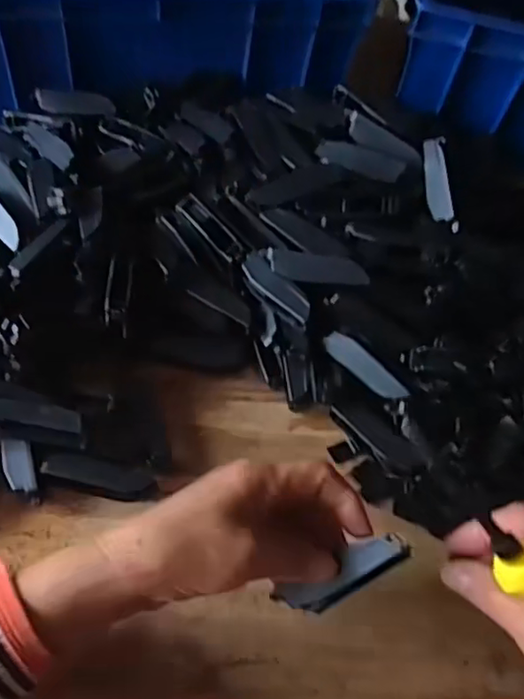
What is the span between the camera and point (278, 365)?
414mm

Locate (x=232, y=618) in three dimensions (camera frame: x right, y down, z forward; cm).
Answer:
(-1.7, 15.6, 32.5)

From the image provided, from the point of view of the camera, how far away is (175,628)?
0.312 meters

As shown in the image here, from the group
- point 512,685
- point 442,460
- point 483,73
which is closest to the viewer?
point 512,685

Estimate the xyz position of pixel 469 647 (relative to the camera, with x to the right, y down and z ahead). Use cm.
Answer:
(11.9, 17.2, 33.7)

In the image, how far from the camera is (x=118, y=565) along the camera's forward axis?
0.242m

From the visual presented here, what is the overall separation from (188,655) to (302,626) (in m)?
0.068

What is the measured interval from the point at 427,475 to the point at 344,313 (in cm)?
12.0

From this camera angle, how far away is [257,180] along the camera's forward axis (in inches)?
17.91

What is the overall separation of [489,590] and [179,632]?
6.45 inches

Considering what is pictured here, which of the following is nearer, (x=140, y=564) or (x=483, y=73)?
(x=140, y=564)

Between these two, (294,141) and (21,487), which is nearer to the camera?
(21,487)

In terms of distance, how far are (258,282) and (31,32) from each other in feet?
0.882

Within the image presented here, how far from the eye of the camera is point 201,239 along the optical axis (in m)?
0.436

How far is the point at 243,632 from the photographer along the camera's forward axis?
1.055 ft

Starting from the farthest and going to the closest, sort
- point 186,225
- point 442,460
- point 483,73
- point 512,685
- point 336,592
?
point 483,73, point 186,225, point 442,460, point 512,685, point 336,592

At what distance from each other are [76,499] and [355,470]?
182 mm

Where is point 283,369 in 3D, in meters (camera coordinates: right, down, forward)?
(0.013, 0.016, 0.413)

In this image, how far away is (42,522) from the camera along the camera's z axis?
0.341 meters

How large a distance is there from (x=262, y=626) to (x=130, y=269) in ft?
0.796

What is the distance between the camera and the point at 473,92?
1.756 feet

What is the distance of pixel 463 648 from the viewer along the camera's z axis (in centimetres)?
33.6
